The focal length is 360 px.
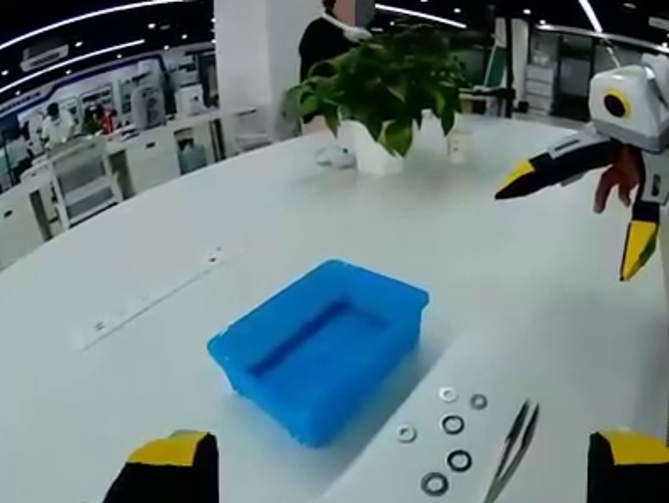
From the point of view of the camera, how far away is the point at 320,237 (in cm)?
55.3

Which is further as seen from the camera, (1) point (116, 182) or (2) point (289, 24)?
(2) point (289, 24)

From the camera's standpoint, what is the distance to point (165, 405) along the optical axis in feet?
0.946

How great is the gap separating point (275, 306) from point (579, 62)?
6681mm

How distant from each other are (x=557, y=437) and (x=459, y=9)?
5686 mm

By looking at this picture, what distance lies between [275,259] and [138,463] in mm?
428

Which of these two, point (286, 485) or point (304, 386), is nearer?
point (286, 485)

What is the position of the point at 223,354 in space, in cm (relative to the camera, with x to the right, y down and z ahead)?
(-9.1, 7.9, 26.9)

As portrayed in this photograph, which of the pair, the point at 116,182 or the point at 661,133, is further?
the point at 116,182

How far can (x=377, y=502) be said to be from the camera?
19.6cm

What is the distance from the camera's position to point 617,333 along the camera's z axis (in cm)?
28.7

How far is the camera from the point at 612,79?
202 millimetres

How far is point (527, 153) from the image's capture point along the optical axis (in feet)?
3.111

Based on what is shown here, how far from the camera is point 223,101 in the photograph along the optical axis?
11.441ft

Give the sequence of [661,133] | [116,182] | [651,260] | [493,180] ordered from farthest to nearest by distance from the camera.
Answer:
[116,182] → [493,180] → [651,260] → [661,133]

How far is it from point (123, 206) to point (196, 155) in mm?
2930

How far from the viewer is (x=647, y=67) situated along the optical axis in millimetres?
185

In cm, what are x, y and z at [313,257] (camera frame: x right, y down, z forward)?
(-3.0, 0.8, 49.8)

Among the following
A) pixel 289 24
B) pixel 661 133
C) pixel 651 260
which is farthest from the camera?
pixel 289 24

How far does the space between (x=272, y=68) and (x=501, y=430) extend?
332.2 cm

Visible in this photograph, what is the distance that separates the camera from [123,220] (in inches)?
29.87

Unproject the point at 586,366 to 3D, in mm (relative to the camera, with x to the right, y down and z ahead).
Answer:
(232, 106, 262)

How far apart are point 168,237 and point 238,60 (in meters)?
3.189
